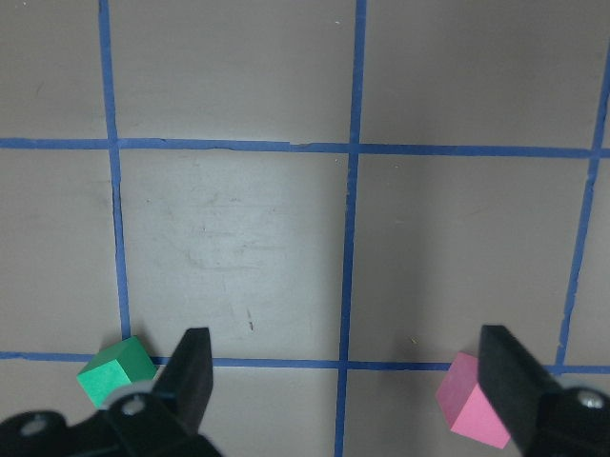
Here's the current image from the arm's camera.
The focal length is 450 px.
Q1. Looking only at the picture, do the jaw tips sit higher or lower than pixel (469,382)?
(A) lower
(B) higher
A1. (B)

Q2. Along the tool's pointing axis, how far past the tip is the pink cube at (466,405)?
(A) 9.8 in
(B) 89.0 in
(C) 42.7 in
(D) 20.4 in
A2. (A)

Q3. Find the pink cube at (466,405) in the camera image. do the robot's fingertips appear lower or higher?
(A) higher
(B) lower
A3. (A)

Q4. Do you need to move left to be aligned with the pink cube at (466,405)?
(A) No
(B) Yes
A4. (A)

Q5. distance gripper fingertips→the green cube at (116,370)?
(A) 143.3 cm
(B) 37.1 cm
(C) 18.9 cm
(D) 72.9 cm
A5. (B)

